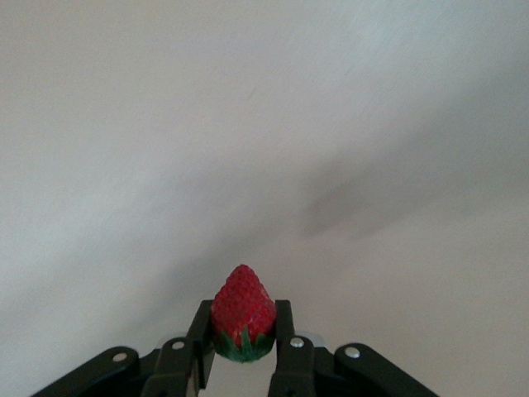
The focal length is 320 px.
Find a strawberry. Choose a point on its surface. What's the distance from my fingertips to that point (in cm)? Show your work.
Where the fingertips would meet: pixel (245, 316), depth ~ 16.4 cm
Strawberry: pixel (243, 314), depth ~ 13.0 cm
Ahead = object depth - fingertip depth = 13.0 - 16.4 = -3.4 cm
Right of the fingertips ~ 0.1 cm
Down from the fingertips ~ -1.3 cm
Straight-line distance = sqrt(ahead**2 + right**2 + down**2) = sqrt((-3.4)**2 + 0.1**2 + (-1.3)**2) = 3.6 cm
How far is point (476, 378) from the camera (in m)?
0.252
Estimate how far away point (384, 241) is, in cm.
22.9
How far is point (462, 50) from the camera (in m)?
0.192
